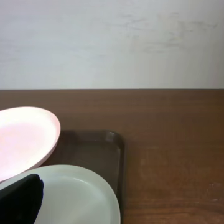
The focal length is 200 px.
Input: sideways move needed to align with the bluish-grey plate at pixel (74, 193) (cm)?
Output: Left by 9.0cm.
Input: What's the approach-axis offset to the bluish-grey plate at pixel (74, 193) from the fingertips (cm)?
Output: Around 13.7cm.
